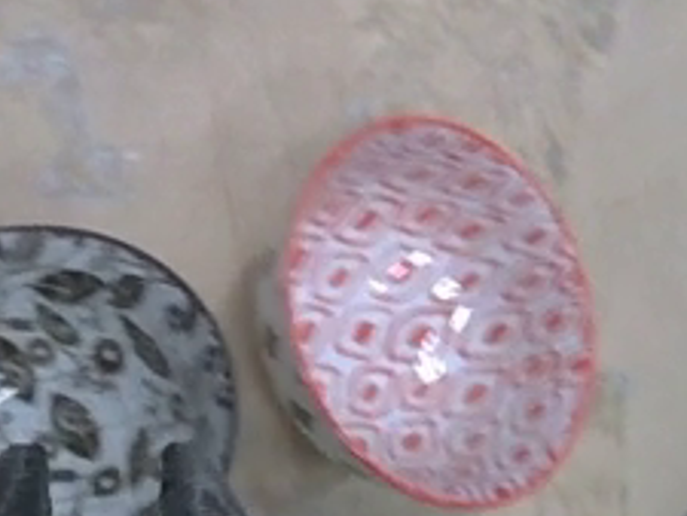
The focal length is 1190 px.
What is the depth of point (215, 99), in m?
0.394
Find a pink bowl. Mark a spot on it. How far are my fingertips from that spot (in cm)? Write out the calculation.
Where the fingertips would meet: pixel (105, 473), depth: about 14.8 cm
Pink bowl: pixel (432, 306), depth: about 39.5 cm
Forward = object depth - fingertip depth = 39.5 - 14.8 = 24.7 cm
Right of the fingertips: about 9.5 cm
Down from the fingertips: about -1.4 cm
Total distance = sqrt(forward^2 + right^2 + down^2) = sqrt(24.7^2 + 9.5^2 + (-1.4)^2) = 26.5 cm
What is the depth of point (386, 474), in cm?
32.8
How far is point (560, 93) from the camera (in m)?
0.479
